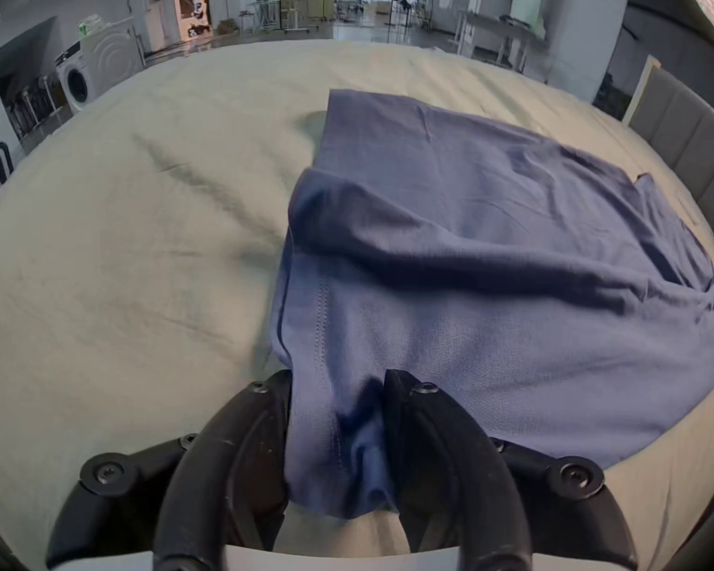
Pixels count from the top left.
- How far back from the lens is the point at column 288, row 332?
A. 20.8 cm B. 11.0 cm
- B
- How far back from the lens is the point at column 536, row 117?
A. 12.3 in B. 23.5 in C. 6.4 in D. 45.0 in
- A
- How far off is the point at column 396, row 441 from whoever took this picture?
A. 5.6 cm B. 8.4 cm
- B
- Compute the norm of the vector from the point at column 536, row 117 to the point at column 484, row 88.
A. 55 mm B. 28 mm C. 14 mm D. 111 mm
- D
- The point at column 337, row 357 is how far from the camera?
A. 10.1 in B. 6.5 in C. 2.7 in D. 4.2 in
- D
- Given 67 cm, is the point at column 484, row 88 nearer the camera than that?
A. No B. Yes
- B
